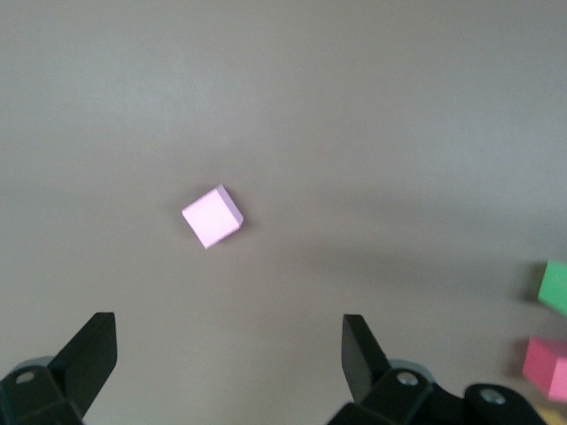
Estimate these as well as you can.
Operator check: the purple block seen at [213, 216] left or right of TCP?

Left

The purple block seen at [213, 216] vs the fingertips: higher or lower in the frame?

Higher

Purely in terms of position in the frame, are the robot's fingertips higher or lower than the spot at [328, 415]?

Higher

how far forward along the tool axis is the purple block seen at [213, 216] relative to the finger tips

14.9 in

